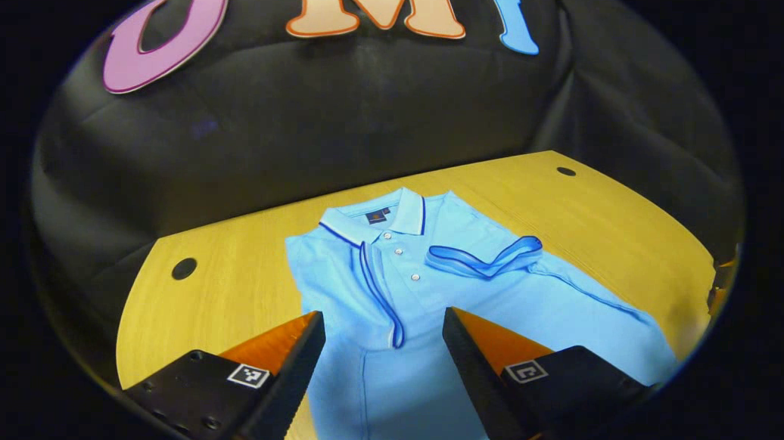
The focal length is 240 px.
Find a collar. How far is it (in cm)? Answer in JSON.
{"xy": [339, 221], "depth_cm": 32.2}
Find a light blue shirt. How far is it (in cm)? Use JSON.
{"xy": [383, 271], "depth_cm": 24.9}
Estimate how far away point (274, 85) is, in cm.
29.4
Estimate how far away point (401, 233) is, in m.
0.30
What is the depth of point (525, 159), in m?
0.51
